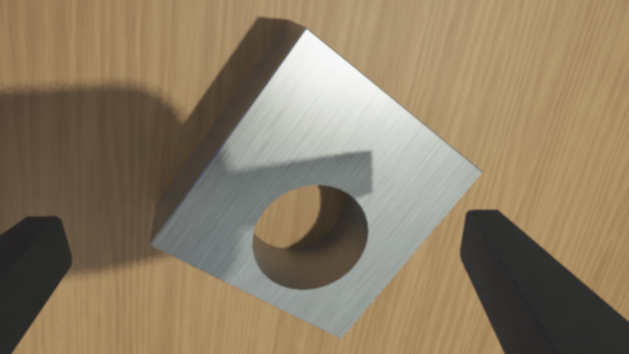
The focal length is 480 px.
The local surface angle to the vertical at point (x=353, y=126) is 90 degrees.
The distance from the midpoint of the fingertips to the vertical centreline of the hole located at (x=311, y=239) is 2.7 cm.
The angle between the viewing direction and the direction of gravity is 26 degrees.
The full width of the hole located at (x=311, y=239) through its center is 3.8 cm.
